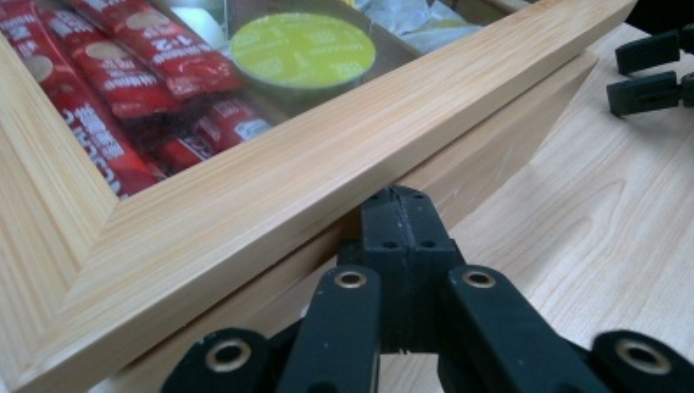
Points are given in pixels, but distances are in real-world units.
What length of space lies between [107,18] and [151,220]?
12.6cm

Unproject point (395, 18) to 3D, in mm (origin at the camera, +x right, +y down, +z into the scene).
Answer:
(25, -92, 196)

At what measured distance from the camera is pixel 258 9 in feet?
0.629

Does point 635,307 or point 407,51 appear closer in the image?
point 407,51

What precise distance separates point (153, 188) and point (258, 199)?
0.021 metres

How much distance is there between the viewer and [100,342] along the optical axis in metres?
0.057

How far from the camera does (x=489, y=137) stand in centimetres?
13.3

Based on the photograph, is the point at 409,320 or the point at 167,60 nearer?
the point at 409,320

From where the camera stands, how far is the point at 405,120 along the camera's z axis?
0.093 metres

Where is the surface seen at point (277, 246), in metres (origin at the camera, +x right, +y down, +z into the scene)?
(-0.014, 0.010, 0.075)

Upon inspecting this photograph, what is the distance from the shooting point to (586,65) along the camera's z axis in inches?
6.94

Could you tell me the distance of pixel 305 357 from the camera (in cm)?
5.3

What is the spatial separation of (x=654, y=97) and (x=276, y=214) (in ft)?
0.981

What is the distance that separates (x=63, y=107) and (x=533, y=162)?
23.9cm

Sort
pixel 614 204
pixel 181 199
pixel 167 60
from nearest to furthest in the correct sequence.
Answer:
1. pixel 181 199
2. pixel 167 60
3. pixel 614 204

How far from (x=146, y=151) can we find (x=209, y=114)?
2.4 cm

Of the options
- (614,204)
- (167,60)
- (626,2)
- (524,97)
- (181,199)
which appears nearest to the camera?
(181,199)

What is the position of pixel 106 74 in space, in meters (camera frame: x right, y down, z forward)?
(-0.082, -0.041, 0.130)

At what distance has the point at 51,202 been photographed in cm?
7.1

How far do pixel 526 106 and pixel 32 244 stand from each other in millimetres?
159

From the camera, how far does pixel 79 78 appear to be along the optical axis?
0.417 feet

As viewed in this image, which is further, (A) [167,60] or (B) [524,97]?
(B) [524,97]

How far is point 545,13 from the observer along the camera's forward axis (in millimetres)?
160
